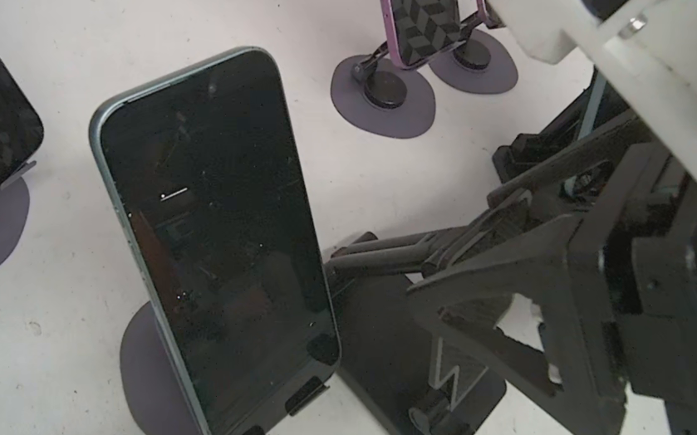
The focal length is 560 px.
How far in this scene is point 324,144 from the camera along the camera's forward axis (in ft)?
1.27

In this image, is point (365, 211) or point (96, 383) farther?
point (365, 211)

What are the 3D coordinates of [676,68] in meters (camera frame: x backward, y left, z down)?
(-0.160, -0.090, -0.039)

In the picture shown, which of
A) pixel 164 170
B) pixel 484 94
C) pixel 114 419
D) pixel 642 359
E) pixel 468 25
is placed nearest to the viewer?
pixel 642 359

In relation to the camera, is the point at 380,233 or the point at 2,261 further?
the point at 380,233

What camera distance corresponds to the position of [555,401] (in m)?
0.18

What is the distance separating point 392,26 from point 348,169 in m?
0.09

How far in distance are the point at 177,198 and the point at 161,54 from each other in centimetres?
25.1

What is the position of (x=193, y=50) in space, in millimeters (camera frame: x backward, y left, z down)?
(-412, 117, -119)

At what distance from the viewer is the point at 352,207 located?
36.5 cm

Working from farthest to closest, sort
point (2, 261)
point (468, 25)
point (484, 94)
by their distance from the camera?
point (484, 94) → point (468, 25) → point (2, 261)

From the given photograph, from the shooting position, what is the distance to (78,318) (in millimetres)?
280

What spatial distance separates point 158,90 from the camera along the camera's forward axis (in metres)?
0.17

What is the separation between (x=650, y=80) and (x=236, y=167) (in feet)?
0.43

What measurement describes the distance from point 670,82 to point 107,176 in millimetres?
166

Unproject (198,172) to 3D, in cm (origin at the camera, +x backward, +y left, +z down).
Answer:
(-19.1, 5.2, -1.4)

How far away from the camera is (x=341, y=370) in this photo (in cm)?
29.3

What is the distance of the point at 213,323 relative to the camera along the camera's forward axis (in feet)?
0.69

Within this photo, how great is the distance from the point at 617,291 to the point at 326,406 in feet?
0.56

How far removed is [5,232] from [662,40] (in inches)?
12.23

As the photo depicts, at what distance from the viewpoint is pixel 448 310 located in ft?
0.70

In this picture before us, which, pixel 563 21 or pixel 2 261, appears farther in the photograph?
pixel 2 261

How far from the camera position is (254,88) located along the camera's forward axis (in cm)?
19.9
